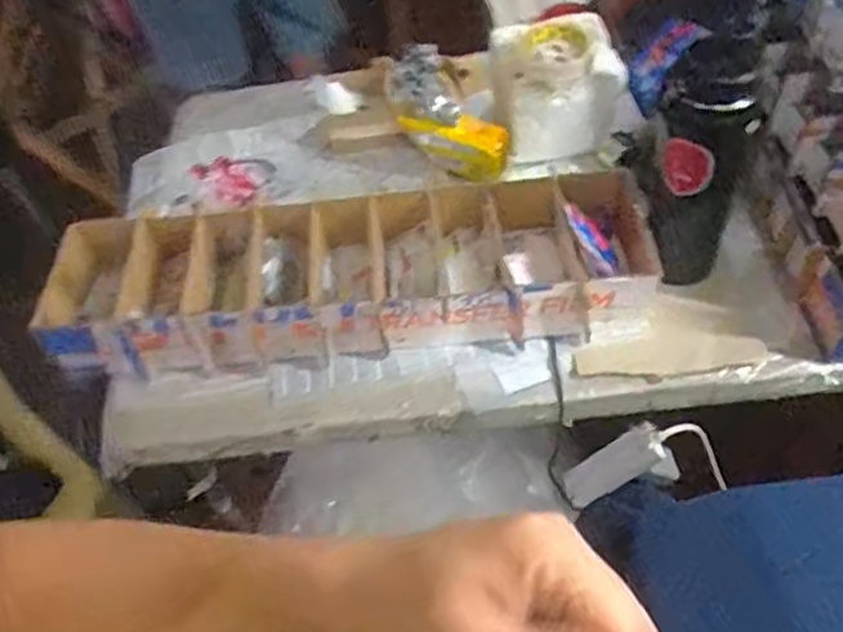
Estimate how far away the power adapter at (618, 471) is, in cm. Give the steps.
Opposite edges: (567, 497), (658, 438)
Actual size ≈ 11.6 cm
Size in the image = √((658 - 567)² + (497 - 438)²) = 108 px
Focal length ≈ 740 px
Depth = focal length × actual size / size in the image = 740 × 11.6 / 108 = 79.5 cm
